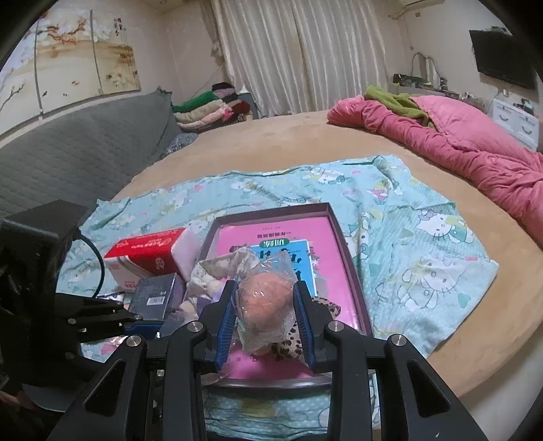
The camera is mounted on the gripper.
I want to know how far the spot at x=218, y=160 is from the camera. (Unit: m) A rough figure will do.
about 0.84 metres

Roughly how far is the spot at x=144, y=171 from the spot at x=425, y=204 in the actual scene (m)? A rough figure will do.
about 1.30 metres

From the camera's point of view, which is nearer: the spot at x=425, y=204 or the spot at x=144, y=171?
the spot at x=425, y=204

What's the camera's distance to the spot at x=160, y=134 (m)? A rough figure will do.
about 1.37 metres

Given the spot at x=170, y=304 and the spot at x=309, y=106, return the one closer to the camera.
the spot at x=170, y=304

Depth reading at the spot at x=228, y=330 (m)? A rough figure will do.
about 0.09 metres

